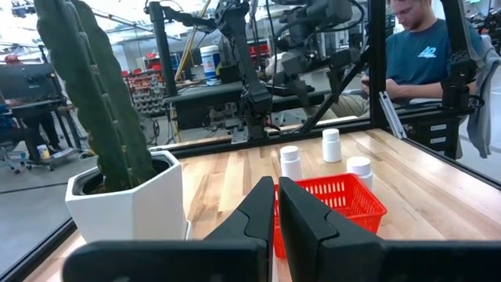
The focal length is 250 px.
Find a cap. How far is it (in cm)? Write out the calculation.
Location: (357, 163)
Endpoints: (347, 166), (370, 166)
Size in pixels = 370 − 347 = 23 px
Real size ≈ 3.6 cm
Depth = focal length × real size / size in pixels = 250 × 3.6 / 23 = 39.1 cm
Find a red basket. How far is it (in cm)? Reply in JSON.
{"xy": [340, 189], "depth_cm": 41.6}
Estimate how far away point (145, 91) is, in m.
3.57
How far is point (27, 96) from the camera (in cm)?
315.5
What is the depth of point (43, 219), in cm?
203.2
